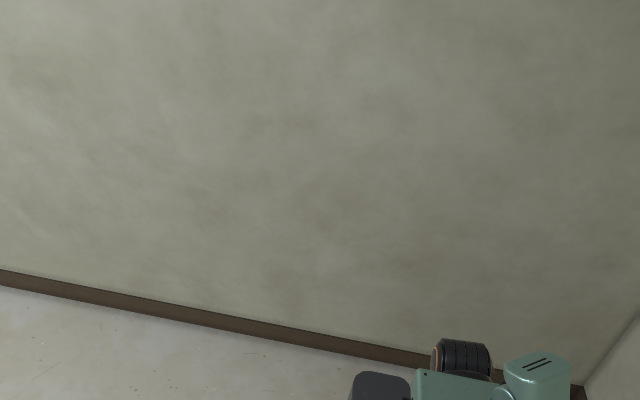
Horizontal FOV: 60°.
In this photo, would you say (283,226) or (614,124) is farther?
(283,226)

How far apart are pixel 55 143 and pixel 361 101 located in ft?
3.678

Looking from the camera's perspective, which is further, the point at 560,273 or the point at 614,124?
the point at 560,273

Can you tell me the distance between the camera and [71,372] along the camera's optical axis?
2228 mm

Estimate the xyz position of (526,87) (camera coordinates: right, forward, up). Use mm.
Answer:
(622, 1673, 339)

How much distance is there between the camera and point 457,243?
2.063 m

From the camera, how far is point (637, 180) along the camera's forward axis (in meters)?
1.816

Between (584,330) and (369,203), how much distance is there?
1.063 meters

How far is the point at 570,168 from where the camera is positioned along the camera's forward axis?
5.968ft

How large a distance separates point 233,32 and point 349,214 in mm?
763

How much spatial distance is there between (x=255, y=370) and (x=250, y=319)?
0.219m

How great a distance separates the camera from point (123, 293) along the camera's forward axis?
8.057 feet

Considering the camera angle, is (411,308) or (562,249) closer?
(562,249)

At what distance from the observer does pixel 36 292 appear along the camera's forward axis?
8.217 ft

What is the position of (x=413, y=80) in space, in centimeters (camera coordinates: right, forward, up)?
(28.7, 170.3, 36.7)

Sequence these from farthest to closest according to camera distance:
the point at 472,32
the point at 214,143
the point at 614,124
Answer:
the point at 214,143, the point at 614,124, the point at 472,32

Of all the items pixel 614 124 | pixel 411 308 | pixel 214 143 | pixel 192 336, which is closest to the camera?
pixel 614 124

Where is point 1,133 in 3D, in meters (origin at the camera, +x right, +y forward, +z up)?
(-1.154, 2.011, 0.241)

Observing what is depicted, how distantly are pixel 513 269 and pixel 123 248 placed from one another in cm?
155.6

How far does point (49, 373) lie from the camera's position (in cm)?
220.9

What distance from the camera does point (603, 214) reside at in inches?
75.20

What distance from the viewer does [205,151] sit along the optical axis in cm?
195.1

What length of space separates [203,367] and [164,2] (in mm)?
1467
